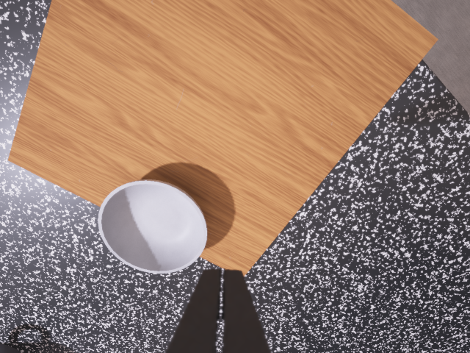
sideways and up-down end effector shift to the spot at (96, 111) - Left 11.3 cm and up 5.0 cm.
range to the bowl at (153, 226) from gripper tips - 17.0 cm.
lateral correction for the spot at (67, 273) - Left 18.7 cm.
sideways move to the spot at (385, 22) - Right 12.0 cm.
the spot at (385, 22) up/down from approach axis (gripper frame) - Up 11.5 cm.
